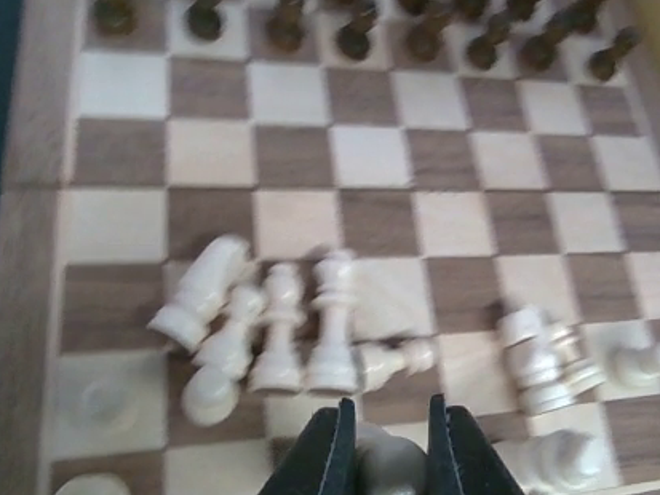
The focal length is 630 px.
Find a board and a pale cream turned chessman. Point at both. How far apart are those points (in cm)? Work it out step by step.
Board: at (475, 187), depth ≈ 25.7 cm
Pale cream turned chessman: at (184, 320), depth ≈ 18.8 cm
Difference in the image plane ≈ 10.6 cm
Depth difference = 25.7 − 18.8 = 6.9 cm
Total distance = √(difference in the image plane² + depth difference²) = √(10.6² + 6.9²) = 12.6 cm
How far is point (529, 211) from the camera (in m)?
0.260
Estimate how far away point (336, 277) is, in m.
0.209
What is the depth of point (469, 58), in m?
0.284
